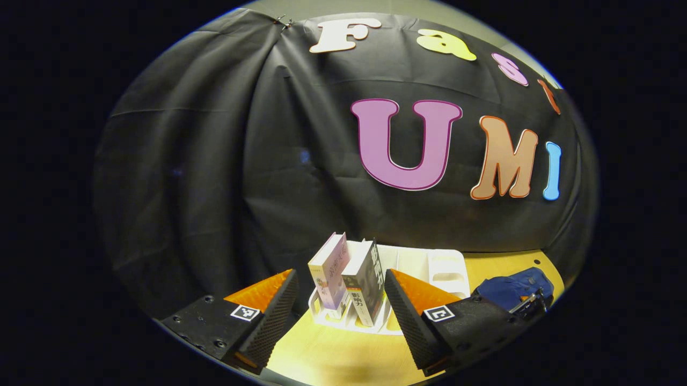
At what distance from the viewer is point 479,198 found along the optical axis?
426mm

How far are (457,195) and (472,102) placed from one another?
34.3cm

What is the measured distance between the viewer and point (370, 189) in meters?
0.557

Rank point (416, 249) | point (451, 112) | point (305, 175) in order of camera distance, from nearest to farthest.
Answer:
point (451, 112) < point (416, 249) < point (305, 175)

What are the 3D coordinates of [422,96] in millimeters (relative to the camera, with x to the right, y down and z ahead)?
(229, -328, 382)

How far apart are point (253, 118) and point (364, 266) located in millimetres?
508

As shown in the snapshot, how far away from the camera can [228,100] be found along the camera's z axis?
1.060 ft

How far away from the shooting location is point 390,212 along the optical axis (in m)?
0.564

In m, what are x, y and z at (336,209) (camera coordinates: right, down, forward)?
(-0.026, 0.058, 0.627)

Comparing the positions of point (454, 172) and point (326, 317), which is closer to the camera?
point (326, 317)

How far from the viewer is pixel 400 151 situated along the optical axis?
46.6 cm

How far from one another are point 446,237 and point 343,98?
63.8 cm

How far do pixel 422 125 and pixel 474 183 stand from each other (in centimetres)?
25.4

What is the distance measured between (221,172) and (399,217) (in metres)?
0.565

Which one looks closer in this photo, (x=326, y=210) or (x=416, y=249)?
(x=416, y=249)

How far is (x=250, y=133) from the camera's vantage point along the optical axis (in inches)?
15.81

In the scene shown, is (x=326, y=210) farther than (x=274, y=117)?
Yes

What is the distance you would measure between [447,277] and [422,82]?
1.996 ft

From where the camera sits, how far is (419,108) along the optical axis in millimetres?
350

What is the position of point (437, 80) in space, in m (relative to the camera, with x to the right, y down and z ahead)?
(0.282, -0.397, 0.347)

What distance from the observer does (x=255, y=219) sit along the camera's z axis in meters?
0.486

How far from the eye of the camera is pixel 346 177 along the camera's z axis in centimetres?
56.2

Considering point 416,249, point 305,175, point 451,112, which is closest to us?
point 451,112
